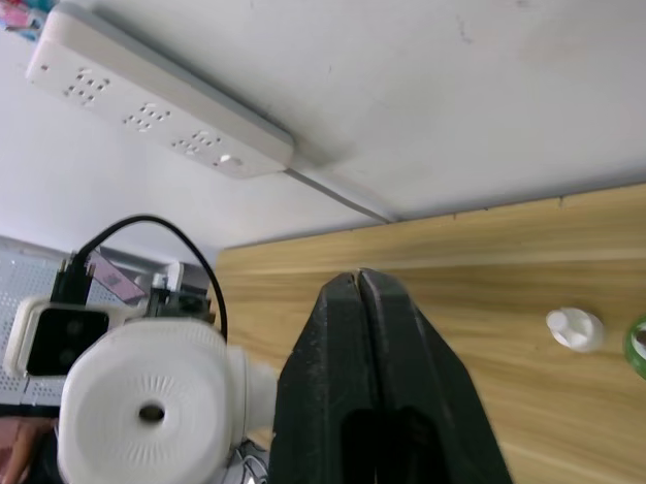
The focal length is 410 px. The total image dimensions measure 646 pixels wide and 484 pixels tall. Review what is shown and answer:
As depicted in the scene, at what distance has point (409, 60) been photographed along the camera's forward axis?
26.6cm

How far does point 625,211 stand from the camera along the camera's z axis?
0.282 m

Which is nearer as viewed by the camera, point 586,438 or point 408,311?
point 408,311

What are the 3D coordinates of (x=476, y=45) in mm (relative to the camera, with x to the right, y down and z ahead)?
(93, -119, 242)

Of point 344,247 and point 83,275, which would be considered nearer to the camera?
point 83,275

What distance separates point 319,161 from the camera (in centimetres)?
42.5

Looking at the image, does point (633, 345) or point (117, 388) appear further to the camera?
point (633, 345)

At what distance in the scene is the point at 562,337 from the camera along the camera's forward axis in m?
0.276

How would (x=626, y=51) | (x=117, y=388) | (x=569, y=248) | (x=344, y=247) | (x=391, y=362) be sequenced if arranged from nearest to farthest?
(x=391, y=362) → (x=117, y=388) → (x=626, y=51) → (x=569, y=248) → (x=344, y=247)

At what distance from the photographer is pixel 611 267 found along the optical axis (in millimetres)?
275

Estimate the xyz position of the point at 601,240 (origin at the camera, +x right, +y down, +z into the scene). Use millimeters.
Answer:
(201, -1, 288)

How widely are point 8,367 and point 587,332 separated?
0.344m

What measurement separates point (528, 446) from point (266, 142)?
31.1cm

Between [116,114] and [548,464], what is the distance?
1.358 feet

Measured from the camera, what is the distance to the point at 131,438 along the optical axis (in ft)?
0.426

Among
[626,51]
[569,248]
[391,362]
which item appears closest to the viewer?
[391,362]

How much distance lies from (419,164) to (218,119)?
190 mm

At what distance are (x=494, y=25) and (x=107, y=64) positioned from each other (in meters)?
0.256

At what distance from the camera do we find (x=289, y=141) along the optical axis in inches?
14.59

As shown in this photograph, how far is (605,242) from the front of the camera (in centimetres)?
28.5

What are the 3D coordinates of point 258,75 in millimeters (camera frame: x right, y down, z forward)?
(-50, -129, 311)

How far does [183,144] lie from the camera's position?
365 millimetres

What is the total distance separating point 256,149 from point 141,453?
27.3 cm
